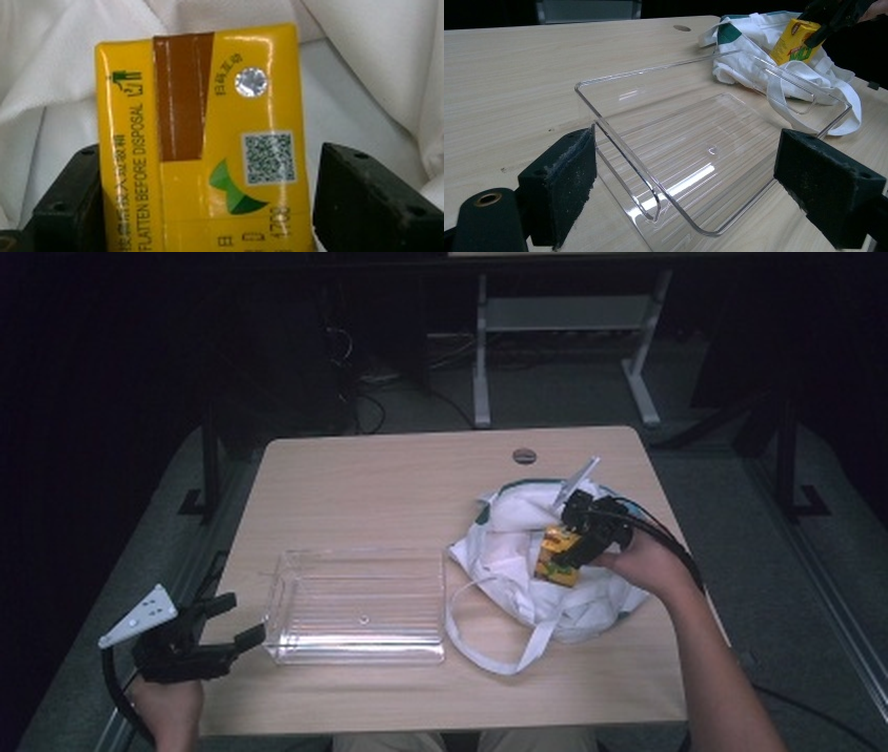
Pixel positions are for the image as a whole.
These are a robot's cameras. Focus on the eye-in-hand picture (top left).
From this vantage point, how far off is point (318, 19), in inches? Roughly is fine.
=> Around 7 in
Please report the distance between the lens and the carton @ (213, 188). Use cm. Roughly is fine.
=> Around 6 cm
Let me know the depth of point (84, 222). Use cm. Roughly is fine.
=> Around 6 cm
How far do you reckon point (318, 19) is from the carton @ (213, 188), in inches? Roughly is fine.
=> Around 6 in
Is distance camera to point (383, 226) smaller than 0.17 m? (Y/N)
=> Y
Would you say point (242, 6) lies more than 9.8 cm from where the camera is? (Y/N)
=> Y
